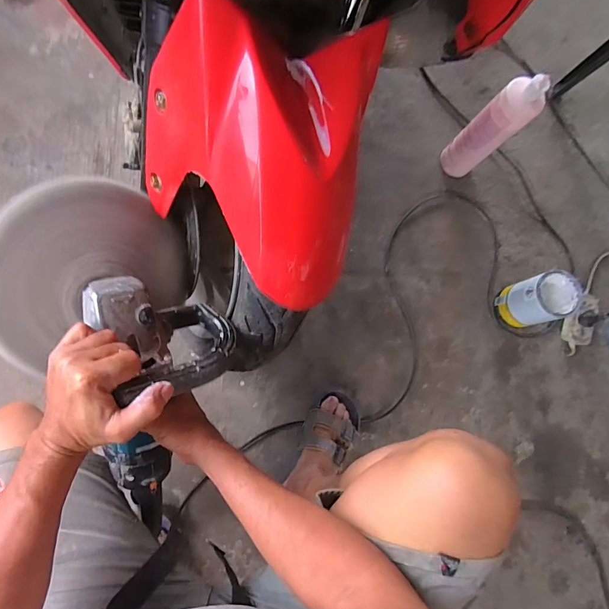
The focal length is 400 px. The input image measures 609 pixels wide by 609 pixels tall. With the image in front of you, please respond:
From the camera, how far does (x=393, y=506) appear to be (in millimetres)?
373

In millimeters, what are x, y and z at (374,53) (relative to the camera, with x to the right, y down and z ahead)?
(66, -249, 443)

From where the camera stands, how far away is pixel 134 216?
47.1 centimetres

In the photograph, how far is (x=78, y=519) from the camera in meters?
0.426

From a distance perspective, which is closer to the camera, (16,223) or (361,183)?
(16,223)

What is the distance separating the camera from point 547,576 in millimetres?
856

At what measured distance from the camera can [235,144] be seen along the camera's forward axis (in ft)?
1.311

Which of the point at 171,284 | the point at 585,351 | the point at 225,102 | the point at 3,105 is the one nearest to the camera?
the point at 225,102

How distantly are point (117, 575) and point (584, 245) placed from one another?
1175 millimetres

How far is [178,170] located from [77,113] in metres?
0.595

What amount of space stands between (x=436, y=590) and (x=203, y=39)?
0.523 meters

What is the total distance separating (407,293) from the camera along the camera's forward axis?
0.887 m

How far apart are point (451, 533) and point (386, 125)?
911 millimetres

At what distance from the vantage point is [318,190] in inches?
16.24

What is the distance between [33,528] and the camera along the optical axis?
1.008ft

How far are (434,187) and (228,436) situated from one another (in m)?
0.738

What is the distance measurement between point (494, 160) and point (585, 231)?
0.278 metres

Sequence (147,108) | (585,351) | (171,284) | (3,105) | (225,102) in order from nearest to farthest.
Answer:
(225,102), (147,108), (171,284), (3,105), (585,351)

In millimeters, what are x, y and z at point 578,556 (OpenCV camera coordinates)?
(598, 561, 891)

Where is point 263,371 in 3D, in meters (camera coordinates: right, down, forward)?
(-0.091, 0.147, 0.823)

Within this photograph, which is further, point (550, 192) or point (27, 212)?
point (550, 192)

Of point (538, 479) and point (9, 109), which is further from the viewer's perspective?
point (538, 479)

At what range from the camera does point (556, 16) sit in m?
1.263
